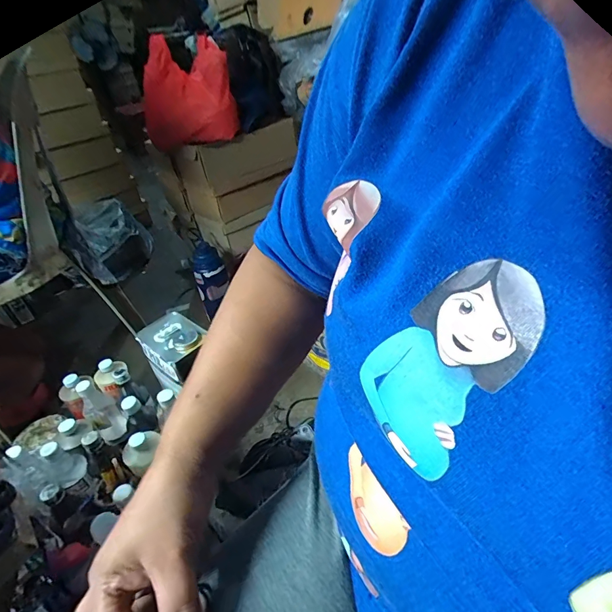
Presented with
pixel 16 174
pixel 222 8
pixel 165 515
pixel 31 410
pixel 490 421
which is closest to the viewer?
pixel 490 421

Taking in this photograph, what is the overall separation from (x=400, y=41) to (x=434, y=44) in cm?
1.6

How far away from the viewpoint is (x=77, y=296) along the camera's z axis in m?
1.44

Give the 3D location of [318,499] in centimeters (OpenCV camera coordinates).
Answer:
(1.0, 14.6, 28.8)

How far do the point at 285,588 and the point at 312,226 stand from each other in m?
0.24

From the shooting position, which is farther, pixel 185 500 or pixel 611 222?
pixel 185 500

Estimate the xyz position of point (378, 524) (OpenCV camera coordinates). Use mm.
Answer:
(35, 105, 183)

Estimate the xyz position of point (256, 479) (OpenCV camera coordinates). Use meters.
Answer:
(-0.097, 0.339, 0.745)

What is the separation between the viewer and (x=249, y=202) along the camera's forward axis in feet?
3.67

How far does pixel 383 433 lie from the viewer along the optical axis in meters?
0.17

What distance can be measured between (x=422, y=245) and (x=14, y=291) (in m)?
0.88

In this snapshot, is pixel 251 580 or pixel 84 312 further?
pixel 84 312

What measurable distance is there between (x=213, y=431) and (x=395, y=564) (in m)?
0.15

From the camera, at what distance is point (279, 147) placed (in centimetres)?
113.9

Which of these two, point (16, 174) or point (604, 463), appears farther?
point (16, 174)

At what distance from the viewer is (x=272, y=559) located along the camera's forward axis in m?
0.26

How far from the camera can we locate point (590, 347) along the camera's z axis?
4.52 inches

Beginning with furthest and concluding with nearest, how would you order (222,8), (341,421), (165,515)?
(222,8) > (165,515) > (341,421)

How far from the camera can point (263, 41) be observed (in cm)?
108.3

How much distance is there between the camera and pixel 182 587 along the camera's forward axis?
224mm

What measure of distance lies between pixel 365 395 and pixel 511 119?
0.12 m

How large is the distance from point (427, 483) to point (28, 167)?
3.045ft

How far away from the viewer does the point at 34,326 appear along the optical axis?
131.4cm
